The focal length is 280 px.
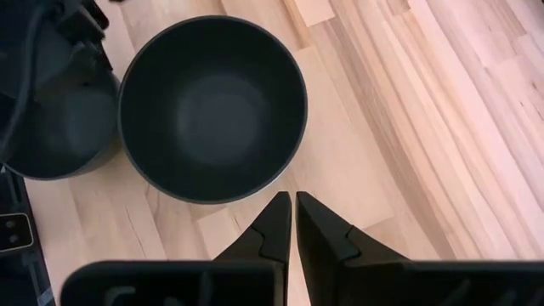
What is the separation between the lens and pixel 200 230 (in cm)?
34.1

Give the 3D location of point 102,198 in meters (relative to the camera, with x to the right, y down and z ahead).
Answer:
(-0.218, 0.056, 0.354)

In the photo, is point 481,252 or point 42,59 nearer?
point 42,59

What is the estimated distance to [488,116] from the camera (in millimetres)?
344

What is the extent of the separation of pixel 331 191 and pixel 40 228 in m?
0.375

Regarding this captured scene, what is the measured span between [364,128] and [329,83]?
0.074m

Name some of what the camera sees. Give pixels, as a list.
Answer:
- black bowl (212,107)

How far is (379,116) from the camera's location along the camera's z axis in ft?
1.149

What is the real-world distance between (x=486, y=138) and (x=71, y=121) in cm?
52.7

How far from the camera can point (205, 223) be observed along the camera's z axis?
34.2cm

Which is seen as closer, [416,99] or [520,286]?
[520,286]

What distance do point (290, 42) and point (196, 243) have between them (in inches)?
11.37

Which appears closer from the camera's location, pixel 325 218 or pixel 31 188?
pixel 325 218

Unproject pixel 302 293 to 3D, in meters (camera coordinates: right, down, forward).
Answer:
(0.037, 0.163, 0.323)

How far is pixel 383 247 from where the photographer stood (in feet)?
0.207

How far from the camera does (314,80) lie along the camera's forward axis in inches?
14.25

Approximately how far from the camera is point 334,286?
63 millimetres

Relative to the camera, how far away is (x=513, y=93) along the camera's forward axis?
346 millimetres
